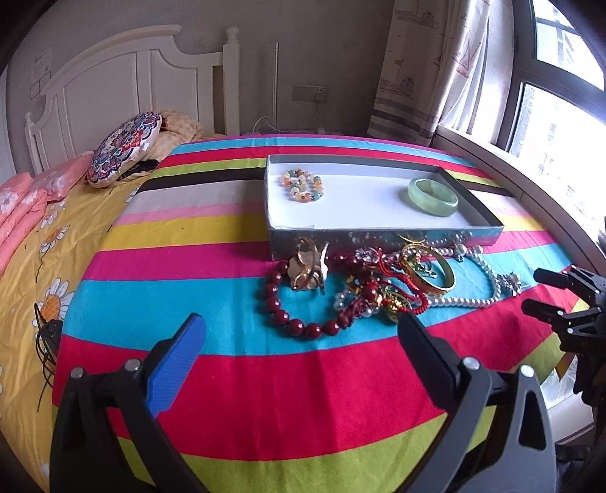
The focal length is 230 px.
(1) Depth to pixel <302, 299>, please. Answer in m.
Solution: Roughly 0.167 metres.
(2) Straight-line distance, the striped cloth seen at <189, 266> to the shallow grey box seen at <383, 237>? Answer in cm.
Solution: Around 16.7 centimetres.
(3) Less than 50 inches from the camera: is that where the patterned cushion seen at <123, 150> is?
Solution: Yes.
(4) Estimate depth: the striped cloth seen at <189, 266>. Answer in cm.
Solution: Maybe 18.4 centimetres.
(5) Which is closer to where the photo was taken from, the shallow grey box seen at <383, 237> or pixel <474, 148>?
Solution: That would be the shallow grey box seen at <383, 237>.
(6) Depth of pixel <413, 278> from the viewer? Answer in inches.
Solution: It's roughly 6.6 inches from the lens.
